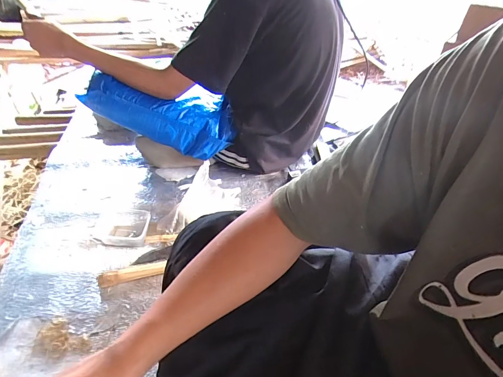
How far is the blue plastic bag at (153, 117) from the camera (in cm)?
80.8
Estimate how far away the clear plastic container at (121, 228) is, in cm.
70.8
